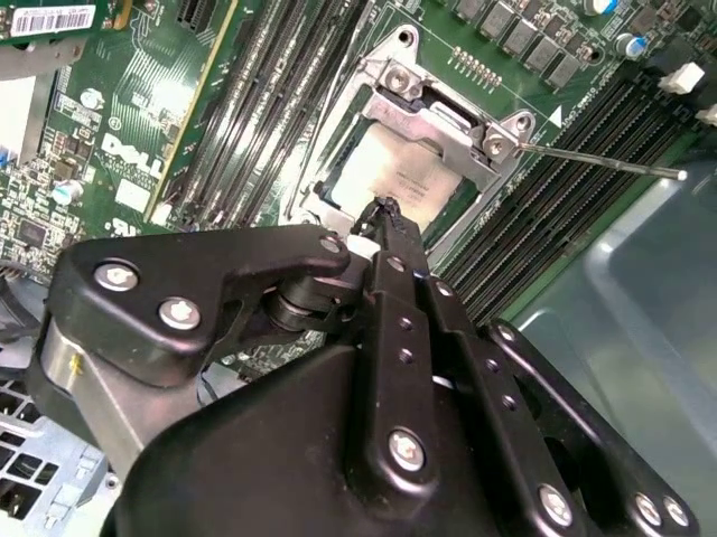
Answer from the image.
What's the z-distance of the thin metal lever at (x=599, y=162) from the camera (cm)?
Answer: 13.1 centimeters
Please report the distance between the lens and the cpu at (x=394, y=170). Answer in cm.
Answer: 17.9 centimeters
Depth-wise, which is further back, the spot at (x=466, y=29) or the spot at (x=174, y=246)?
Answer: the spot at (x=466, y=29)
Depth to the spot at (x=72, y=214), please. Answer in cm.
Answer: 20.3 centimeters
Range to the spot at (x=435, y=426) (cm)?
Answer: 7.2 centimeters
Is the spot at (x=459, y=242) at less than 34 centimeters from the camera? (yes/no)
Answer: yes
